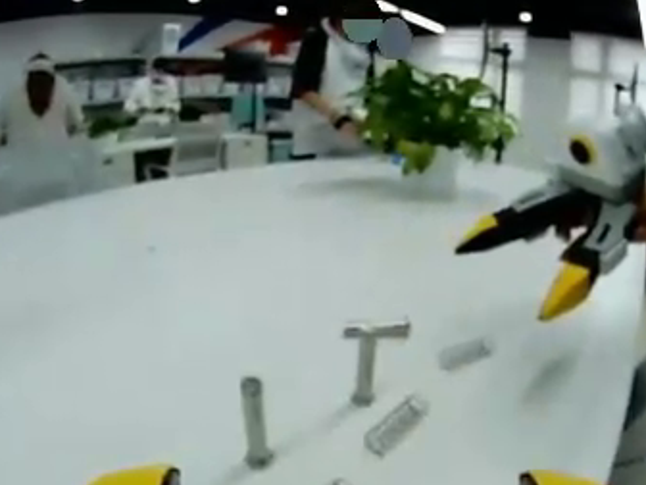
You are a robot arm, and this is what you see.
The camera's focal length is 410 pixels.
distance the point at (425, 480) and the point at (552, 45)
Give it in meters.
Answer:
About 5.34m apart.
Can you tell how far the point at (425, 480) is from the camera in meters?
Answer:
Looks like 0.20m.
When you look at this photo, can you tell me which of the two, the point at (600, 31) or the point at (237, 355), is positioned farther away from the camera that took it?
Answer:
The point at (600, 31), I'd say.
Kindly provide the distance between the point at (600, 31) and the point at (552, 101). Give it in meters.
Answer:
Roughly 1.15m.
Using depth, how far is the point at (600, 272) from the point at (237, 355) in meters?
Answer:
Looks like 0.29m.
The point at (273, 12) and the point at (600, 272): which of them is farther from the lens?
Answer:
Probably the point at (273, 12).
